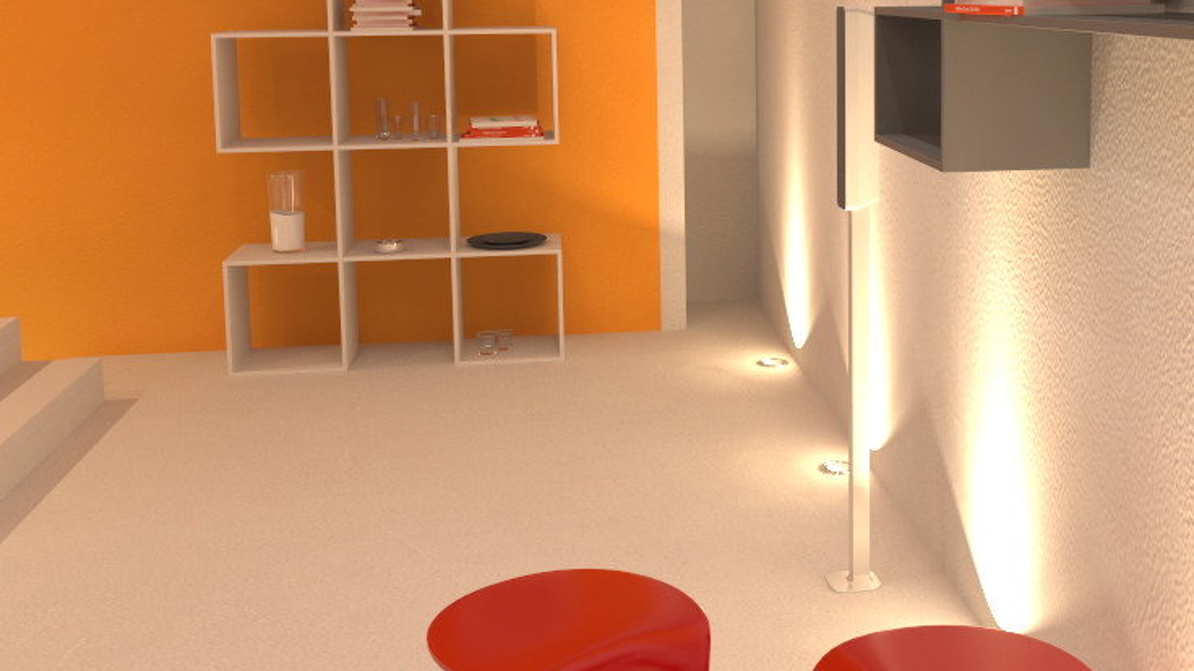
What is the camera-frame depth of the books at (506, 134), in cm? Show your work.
Edges: (462, 134), (542, 133)
Physical size across the line of sight ≈ 29.2 cm
Size in pixels = √((542 − 462)² + (134 − 133)²) = 80 px
Focal length ≈ 1440 px
Depth = focal length × physical size / size in pixels = 1440 × 29.2 / 80 = 525.6 cm
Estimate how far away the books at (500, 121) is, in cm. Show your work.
Edges: (470, 123), (537, 121)
Physical size across the line of sight ≈ 24.4 cm
Size in pixels = √((537 − 470)² + (123 − 121)²) = 67 px
Depth = focal length × physical size / size in pixels = 1440 × 24.4 / 67 = 524.4 cm
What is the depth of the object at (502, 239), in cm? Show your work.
Edges: (467, 239), (546, 239)
Physical size across the line of sight ≈ 29.5 cm
Size in pixels = 546 − 467 = 79 px
Depth = focal length × physical size / size in pixels = 1440 × 29.5 / 79 = 537.7 cm
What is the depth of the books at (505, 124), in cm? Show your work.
Edges: (470, 122), (538, 123)
Physical size across the line of sight ≈ 24.8 cm
Size in pixels = √((538 − 470)² + (123 − 122)²) = 68 px
Depth = focal length × physical size / size in pixels = 1440 × 24.8 / 68 = 525.2 cm
